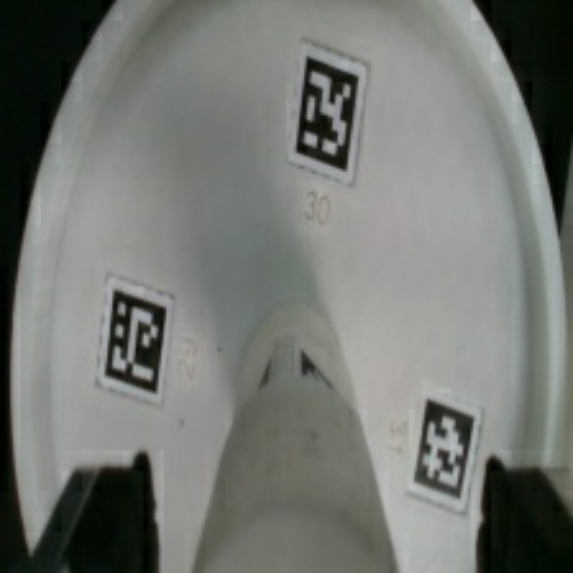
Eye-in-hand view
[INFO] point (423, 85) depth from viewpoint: 151 millimetres
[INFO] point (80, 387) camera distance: 156 millimetres
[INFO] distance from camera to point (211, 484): 161 millimetres
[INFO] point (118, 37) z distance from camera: 136 millimetres
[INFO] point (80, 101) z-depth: 137 millimetres
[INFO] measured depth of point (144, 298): 154 millimetres
